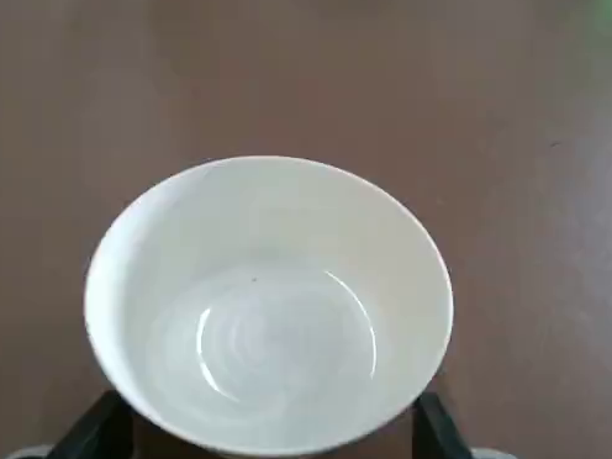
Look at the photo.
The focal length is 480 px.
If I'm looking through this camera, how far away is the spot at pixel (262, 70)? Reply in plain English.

Approximately 322 mm.

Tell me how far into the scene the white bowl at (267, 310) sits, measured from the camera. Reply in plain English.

Around 180 mm.

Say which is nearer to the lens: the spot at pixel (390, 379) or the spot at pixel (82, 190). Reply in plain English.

The spot at pixel (390, 379).

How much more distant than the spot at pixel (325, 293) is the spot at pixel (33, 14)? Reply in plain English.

It's 161 mm farther away.

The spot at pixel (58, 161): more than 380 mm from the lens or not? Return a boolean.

False

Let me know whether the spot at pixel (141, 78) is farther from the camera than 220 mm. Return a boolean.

True

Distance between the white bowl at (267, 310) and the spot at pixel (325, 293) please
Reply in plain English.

Approximately 23 mm.

